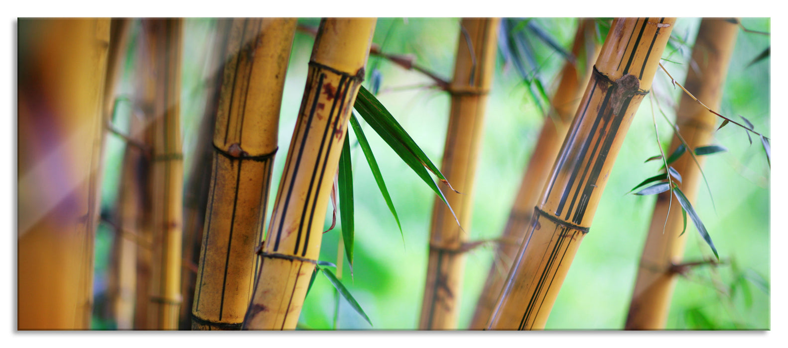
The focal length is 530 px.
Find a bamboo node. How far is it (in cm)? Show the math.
Position in the image: (243, 154)
Endpoints: (213, 149), (273, 156)
Apparent size = √((273 − 213)² + (156 − 149)²) = 60 px
True size ≈ 5.8 cm
Depth = focal length × true size / apparent size = 530 × 5.8 / 60 = 51.2 cm
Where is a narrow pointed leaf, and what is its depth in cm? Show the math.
Position in the image: (399, 141)
Endpoints: (358, 90), (458, 224)
Apparent size = √((458 − 358)² + (224 − 90)²) = 167 px
True size ≈ 18.0 cm
Depth = focal length × true size / apparent size = 530 × 18.0 / 167 = 57.1 cm
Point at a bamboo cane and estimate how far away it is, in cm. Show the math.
Position in the image: (310, 174)
Endpoints: (267, 327), (350, 20)
Apparent size = √((350 − 267)² + (327 − 20)²) = 318 px
True size ≈ 30.4 cm
Depth = focal length × true size / apparent size = 530 × 30.4 / 318 = 50.7 cm
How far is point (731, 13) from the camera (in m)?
0.775
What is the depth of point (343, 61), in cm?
49.6
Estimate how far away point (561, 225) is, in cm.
58.1
